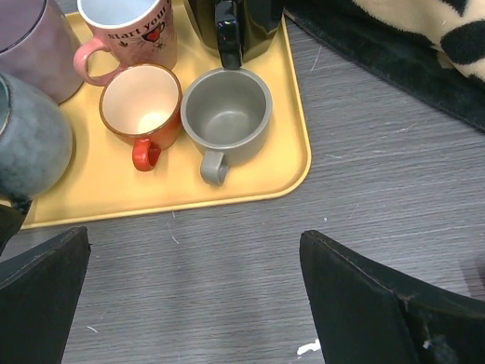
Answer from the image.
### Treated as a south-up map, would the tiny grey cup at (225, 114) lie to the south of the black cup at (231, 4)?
no

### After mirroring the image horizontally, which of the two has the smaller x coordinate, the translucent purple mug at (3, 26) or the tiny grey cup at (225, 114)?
the tiny grey cup

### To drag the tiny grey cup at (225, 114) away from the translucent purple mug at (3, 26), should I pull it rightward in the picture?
yes

